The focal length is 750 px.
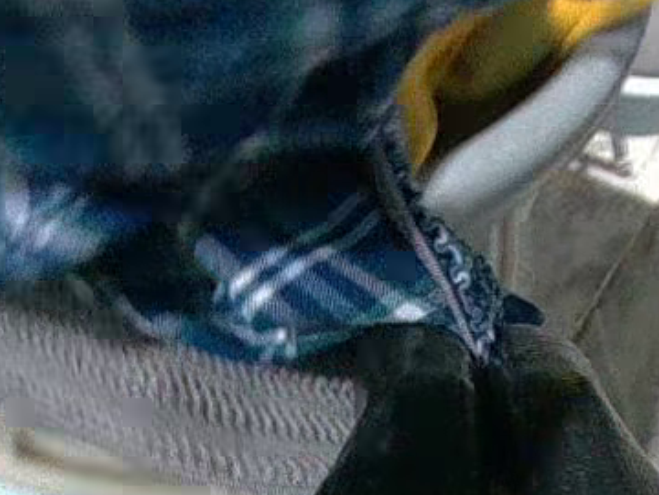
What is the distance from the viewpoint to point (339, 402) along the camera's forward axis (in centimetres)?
10.7

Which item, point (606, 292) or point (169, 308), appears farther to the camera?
point (606, 292)

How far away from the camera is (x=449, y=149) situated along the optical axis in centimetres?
16.0

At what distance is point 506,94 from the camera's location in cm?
18.0

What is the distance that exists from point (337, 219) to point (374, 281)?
0.036ft

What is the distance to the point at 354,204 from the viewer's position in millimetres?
102

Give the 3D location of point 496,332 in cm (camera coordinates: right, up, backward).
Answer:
(2.1, -1.0, -8.9)

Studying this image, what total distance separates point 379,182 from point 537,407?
1.72 inches

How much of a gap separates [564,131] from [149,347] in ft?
0.339

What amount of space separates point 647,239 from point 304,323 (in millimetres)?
898

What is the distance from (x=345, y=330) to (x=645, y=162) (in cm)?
99.1

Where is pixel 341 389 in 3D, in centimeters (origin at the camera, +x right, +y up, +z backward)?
(0.2, -2.0, -10.5)

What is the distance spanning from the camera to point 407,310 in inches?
3.64

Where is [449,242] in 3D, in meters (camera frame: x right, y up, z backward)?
(0.016, 0.001, -0.098)

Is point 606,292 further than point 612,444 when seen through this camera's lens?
Yes

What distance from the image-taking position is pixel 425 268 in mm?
95

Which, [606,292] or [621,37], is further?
[606,292]

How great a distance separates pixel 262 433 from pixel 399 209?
0.044 metres

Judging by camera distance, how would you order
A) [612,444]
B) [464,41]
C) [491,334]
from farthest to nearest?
[464,41]
[491,334]
[612,444]

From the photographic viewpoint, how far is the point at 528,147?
0.161 m

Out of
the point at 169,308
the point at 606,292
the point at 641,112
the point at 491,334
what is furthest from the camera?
the point at 606,292

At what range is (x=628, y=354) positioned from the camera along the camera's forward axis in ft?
2.637

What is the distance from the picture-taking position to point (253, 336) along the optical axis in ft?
0.343
